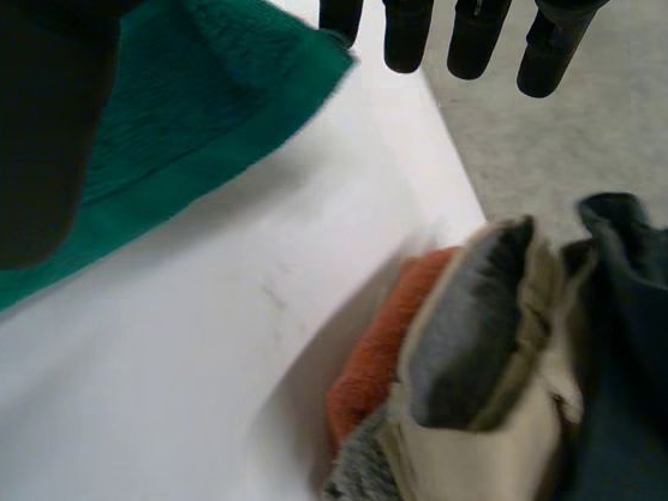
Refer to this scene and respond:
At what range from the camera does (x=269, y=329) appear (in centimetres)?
22.1

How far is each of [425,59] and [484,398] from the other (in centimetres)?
43.2

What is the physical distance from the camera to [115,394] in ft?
0.512

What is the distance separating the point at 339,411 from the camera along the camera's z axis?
0.205 meters

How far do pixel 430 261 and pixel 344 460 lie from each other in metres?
0.160

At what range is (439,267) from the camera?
29.6 cm

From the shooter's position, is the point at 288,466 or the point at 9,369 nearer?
the point at 9,369

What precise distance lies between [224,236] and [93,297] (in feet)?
0.214

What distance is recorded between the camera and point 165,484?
0.161 meters

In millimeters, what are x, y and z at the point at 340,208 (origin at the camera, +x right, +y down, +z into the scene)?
(4, -26, 293)

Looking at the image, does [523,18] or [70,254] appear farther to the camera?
[523,18]

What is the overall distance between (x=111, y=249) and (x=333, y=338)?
13.0cm

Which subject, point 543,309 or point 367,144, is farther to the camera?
point 367,144

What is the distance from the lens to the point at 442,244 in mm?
423

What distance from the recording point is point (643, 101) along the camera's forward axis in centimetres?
44.9

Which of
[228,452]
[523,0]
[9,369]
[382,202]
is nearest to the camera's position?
[9,369]

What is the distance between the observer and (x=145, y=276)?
0.176 m

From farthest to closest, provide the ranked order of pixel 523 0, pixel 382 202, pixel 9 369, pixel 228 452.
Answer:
pixel 523 0, pixel 382 202, pixel 228 452, pixel 9 369

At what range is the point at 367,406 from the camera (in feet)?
0.653

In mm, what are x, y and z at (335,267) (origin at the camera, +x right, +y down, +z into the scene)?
(1, 10, 273)

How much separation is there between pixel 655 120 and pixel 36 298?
52.4cm

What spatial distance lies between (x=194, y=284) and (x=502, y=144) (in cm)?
43.5

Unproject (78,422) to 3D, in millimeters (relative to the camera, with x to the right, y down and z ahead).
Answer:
(-79, 53, 144)
